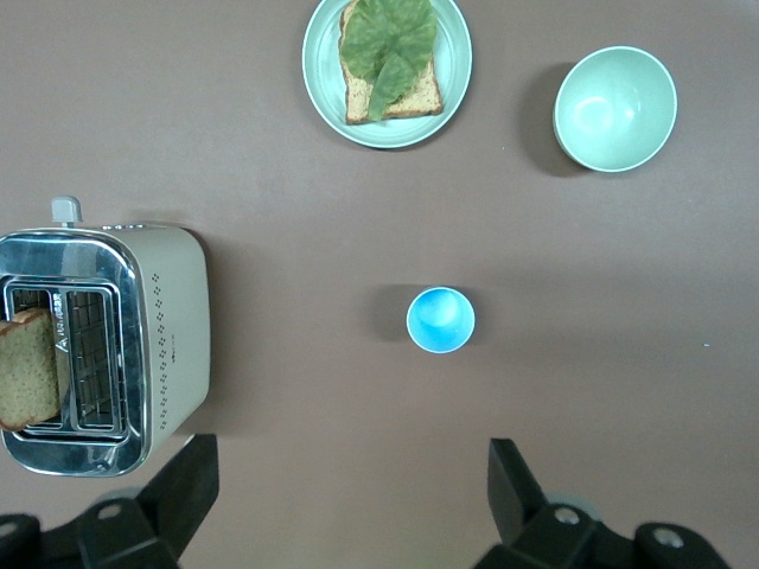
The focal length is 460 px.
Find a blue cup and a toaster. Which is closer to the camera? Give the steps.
Blue cup: pixel (441, 314), depth ~ 59.7 cm
Toaster: pixel (122, 289), depth ~ 43.0 cm
Comparison: 43.0 < 59.7
Answer: toaster
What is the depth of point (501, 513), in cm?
13.3
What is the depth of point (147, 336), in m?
0.45
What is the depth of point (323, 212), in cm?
58.9
